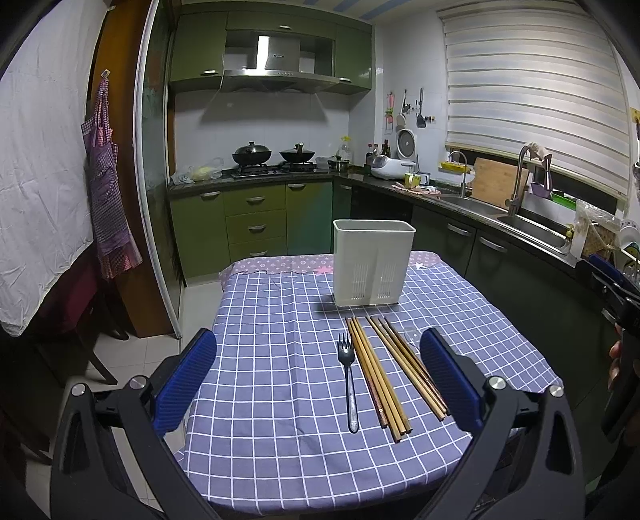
I need to know if the spot at (439, 95) is closer than 3 meters to the camera. Return a boolean.
=> true
please estimate depth for the spot at (421, 75)
Roughly is fine.
=> That's 1.4 meters.
closer to camera: the spot at (125, 204) or the spot at (157, 237)?
=> The spot at (125, 204) is in front.
depth of the spot at (431, 309)
Roughly is fine.
=> Somewhere near 0.5 meters.
Is the spot at (329, 131) set back farther from the camera than the spot at (363, 205)? Return a boolean.
=> true
